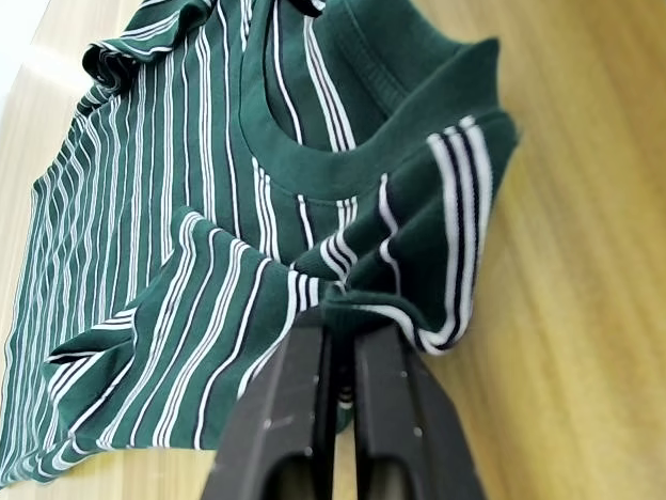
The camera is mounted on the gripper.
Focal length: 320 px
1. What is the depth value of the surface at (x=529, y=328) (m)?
0.091 meters.
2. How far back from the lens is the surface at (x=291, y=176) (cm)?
14.6 centimeters.
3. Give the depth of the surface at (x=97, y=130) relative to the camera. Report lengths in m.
0.326 meters.
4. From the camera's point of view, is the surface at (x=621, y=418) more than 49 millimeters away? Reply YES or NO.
YES.
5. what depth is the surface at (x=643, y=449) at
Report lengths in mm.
73 millimeters.
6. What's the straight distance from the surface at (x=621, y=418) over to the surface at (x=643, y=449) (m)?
0.008 meters.
